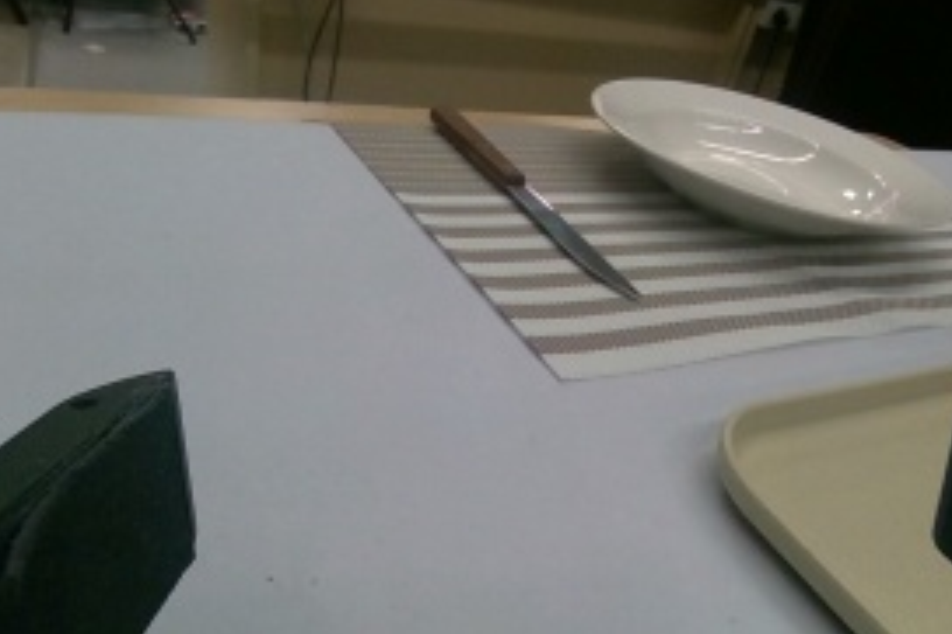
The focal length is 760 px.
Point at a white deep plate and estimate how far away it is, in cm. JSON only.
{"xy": [775, 166], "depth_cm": 48.8}
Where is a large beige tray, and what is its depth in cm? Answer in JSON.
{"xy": [834, 453], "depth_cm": 25.1}
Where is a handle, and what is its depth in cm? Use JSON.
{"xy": [460, 131], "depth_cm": 42.6}
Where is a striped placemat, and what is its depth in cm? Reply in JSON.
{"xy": [743, 288], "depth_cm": 35.2}
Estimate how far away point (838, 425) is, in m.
0.264
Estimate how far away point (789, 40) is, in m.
1.839
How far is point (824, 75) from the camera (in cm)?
146.0
